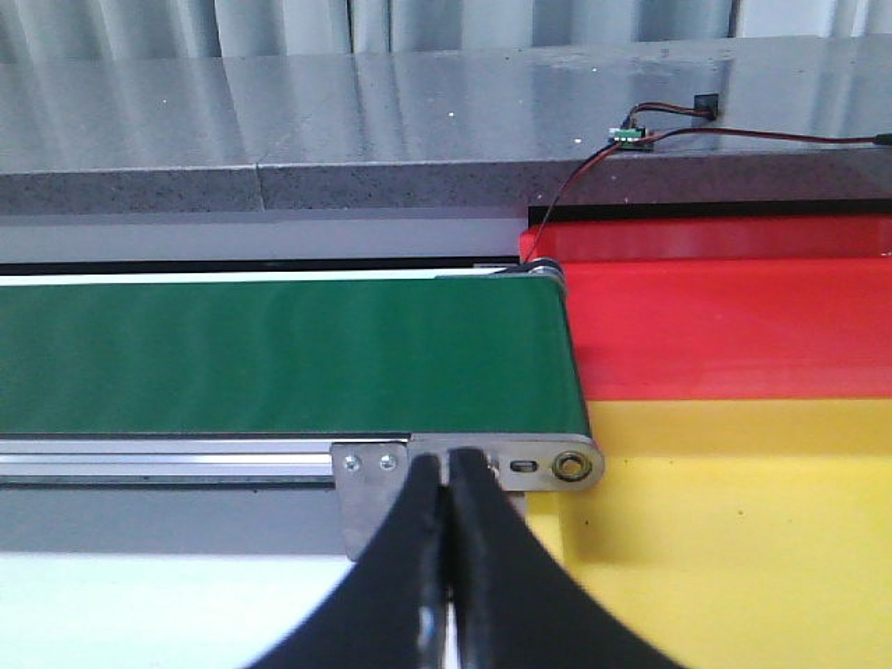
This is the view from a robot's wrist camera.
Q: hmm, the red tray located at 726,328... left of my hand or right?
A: right
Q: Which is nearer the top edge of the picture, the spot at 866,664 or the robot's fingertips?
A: the robot's fingertips
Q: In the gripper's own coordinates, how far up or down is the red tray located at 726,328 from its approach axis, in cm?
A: down: 10.4 centimeters
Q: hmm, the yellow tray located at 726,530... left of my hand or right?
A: right
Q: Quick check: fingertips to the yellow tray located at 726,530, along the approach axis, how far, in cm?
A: 17.2 centimeters
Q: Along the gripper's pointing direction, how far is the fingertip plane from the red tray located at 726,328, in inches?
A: 13.8 inches
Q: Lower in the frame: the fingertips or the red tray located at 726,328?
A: the fingertips
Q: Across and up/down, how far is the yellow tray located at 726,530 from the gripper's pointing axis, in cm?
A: right: 12.9 centimeters, down: 13.6 centimeters
